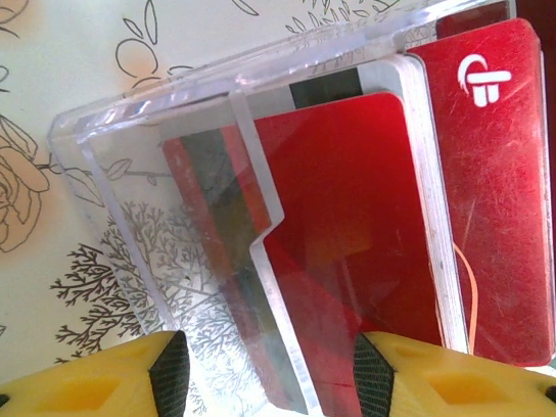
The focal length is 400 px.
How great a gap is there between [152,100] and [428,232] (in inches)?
2.65

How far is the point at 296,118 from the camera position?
7.3 cm

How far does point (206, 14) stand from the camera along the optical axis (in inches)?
3.99

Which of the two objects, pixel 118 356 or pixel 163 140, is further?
pixel 163 140

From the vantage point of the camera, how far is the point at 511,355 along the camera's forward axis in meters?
0.106

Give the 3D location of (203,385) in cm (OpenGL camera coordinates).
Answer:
(-2.1, -5.0, -11.3)

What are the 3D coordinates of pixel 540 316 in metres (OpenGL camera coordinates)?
(0.065, -0.027, -0.100)

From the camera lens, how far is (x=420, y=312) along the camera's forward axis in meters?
0.081

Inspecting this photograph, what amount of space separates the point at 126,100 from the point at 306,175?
4.7cm

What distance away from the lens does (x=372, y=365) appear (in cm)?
8.3

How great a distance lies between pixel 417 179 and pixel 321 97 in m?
0.022

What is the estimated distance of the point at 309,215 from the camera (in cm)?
8.0

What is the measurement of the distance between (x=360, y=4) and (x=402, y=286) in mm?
104

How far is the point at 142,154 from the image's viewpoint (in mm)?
95

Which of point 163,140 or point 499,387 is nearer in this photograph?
point 499,387

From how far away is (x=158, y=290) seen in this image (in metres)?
0.101
